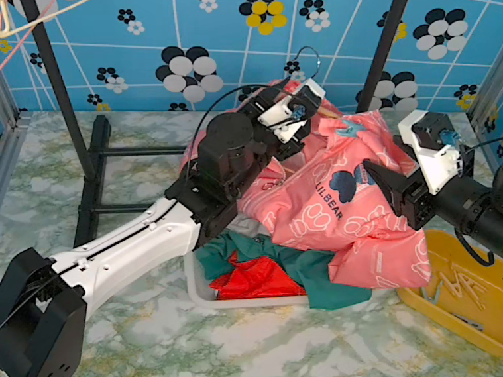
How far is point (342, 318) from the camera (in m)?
0.900
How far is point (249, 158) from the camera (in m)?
0.601
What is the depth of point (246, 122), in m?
0.592
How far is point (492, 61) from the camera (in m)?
1.142
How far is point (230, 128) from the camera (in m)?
0.591
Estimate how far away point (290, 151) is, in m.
0.696
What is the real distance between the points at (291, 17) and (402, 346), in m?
0.693
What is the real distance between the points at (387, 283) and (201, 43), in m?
0.672
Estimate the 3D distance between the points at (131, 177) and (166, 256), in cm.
56.7
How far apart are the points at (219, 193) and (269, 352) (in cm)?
38.8
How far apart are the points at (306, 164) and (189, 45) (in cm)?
49.9
